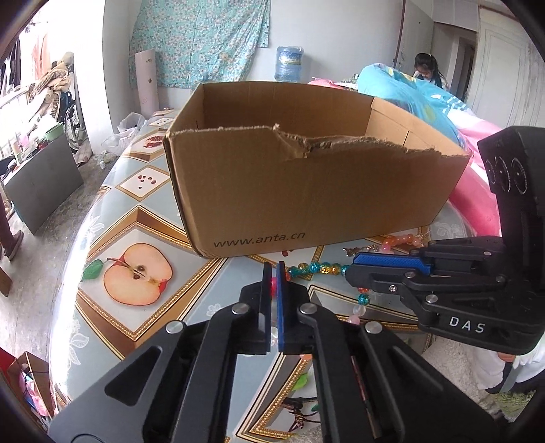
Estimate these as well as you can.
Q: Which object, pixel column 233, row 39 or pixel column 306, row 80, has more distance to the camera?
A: pixel column 306, row 80
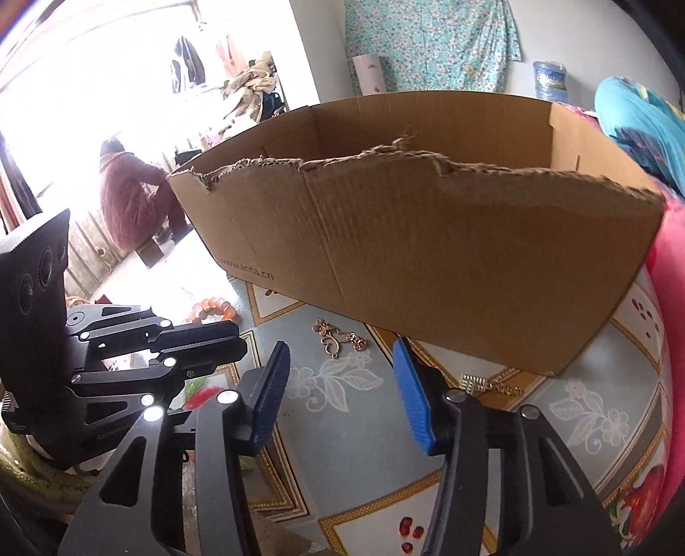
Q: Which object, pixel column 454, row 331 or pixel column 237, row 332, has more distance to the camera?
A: pixel column 237, row 332
